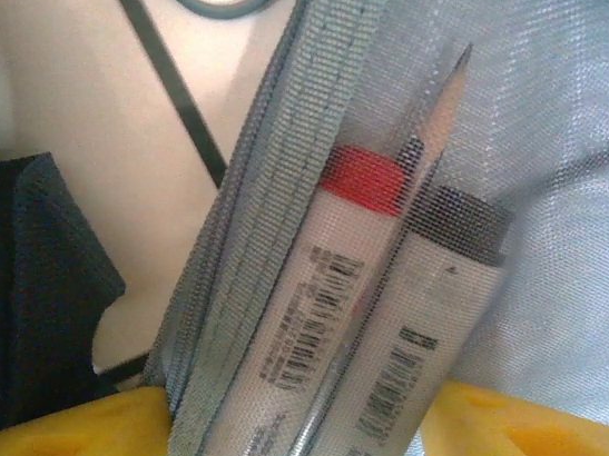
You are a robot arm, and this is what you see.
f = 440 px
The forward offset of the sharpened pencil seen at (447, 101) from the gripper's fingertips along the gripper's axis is 1.1 cm.
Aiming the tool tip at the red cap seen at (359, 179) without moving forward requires 1.0 cm to the right and 5.0 cm up.
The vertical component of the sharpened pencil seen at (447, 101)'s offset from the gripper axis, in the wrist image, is 6.1 cm up.
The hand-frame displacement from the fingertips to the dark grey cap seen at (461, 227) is 2.7 cm to the right, 4.3 cm up and 0.2 cm back.
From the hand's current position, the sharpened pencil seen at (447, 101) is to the right.
